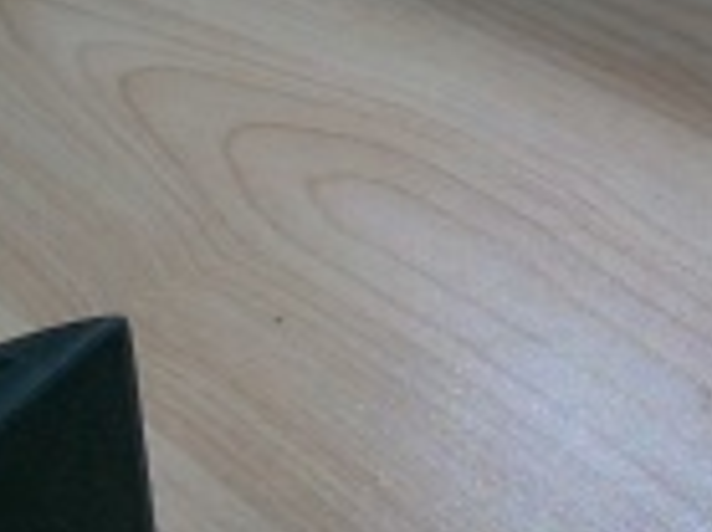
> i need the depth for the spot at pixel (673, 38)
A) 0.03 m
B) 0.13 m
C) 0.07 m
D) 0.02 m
B
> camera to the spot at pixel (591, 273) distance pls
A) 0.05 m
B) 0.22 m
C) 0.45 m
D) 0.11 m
D
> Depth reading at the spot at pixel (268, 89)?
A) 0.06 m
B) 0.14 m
B
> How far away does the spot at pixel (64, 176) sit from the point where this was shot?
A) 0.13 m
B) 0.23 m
A
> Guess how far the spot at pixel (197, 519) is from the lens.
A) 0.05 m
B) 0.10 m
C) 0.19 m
B
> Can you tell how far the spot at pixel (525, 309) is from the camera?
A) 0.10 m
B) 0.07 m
A
